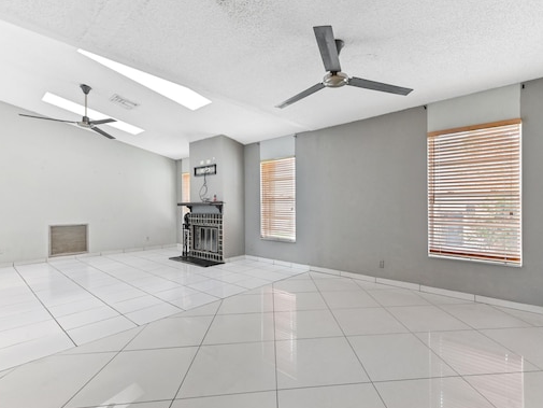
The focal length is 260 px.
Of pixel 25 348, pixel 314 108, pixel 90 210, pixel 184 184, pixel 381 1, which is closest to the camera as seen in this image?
pixel 381 1

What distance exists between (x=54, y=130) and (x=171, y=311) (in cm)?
608

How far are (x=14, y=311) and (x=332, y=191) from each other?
4.62 metres

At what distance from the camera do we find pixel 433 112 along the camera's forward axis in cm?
345

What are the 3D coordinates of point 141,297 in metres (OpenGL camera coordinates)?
(-1.76, -1.29, -3.80)

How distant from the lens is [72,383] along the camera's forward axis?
1.98 meters

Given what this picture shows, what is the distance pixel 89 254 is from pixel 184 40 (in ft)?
21.5

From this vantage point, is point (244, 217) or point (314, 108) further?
point (244, 217)

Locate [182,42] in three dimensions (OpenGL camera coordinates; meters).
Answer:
(-0.85, 1.56, -2.66)

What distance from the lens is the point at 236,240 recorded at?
622 centimetres

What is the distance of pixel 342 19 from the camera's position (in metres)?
2.12

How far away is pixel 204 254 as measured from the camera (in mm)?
6451

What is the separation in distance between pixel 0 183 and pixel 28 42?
3958 mm

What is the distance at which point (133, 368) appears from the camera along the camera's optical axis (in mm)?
2104

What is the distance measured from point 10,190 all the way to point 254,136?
535 cm

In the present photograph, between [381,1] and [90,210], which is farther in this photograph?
[90,210]

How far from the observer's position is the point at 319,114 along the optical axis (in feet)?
13.7

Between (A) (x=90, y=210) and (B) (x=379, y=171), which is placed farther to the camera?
(A) (x=90, y=210)

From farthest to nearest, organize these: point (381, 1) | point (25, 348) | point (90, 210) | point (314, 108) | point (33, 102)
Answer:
point (90, 210) > point (33, 102) > point (314, 108) > point (25, 348) > point (381, 1)

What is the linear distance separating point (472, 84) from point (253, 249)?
16.3 feet

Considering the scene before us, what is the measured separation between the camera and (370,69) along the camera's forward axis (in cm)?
280

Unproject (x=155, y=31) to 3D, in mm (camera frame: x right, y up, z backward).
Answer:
(-1046, 1579, -2542)

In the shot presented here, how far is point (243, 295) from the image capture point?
12.2 feet
